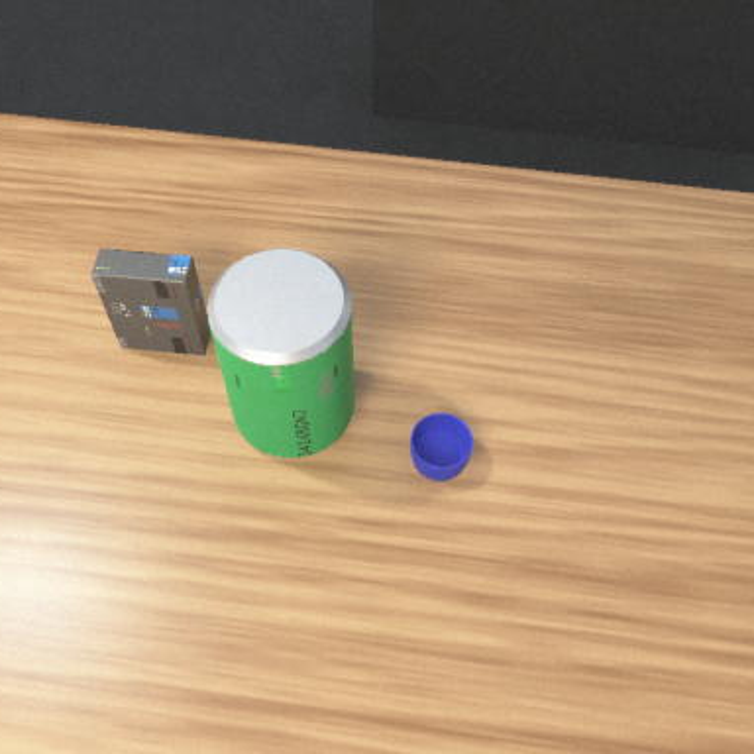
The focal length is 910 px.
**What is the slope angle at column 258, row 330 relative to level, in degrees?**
0°

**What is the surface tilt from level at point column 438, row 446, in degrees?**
0°

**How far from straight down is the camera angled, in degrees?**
32°

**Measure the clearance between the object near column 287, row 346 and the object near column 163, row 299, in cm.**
3.1 centimeters

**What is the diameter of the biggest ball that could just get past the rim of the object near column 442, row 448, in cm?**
3.4 centimeters

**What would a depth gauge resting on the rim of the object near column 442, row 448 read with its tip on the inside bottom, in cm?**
1.7 centimeters

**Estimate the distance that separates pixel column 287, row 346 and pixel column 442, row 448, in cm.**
13.6 centimeters

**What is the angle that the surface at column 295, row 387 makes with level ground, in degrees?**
90°

